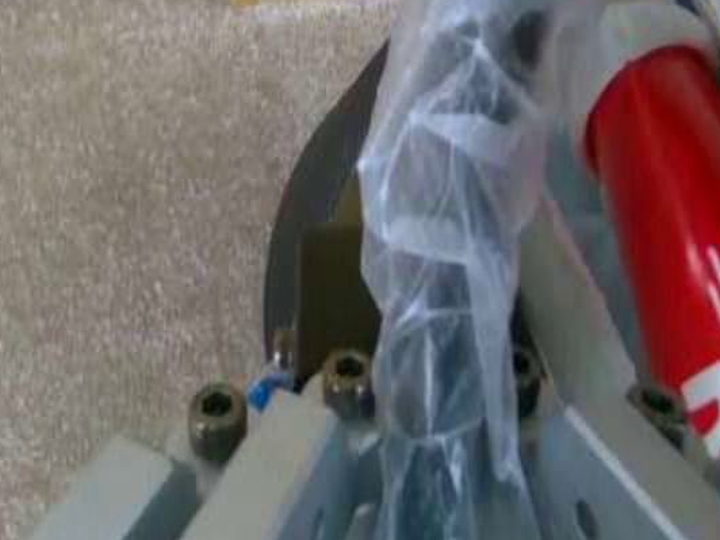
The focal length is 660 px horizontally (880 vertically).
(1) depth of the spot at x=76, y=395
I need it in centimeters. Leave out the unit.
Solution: 37.0
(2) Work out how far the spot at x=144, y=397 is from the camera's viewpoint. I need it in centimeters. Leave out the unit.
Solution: 38.1
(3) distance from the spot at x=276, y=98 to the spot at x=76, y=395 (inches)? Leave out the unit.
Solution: 7.3
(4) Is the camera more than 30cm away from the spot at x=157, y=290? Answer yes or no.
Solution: yes
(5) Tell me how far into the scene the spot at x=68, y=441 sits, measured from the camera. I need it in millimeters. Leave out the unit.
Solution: 367
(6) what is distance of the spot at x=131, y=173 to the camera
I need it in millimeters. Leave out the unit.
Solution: 396
